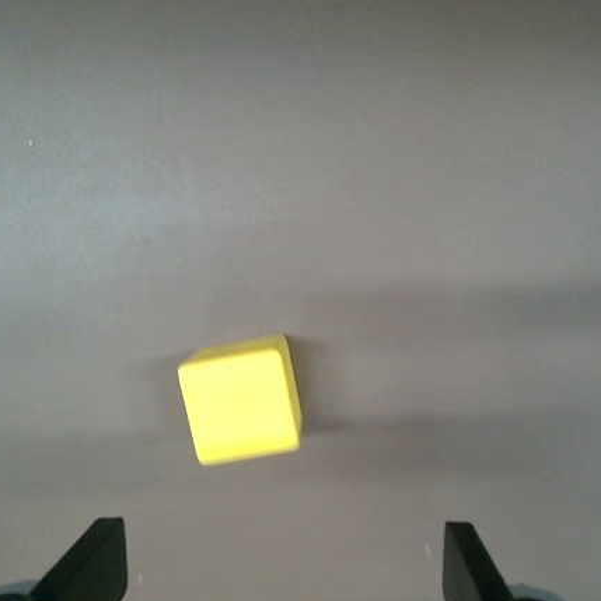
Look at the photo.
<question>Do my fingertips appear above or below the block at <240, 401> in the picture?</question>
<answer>The fingertips appear below the block at <240, 401> in the picture.</answer>
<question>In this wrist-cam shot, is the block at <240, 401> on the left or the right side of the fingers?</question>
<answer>Confirmed: left.</answer>
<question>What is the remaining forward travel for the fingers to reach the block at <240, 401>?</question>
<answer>Approximately 0.094 meters.</answer>
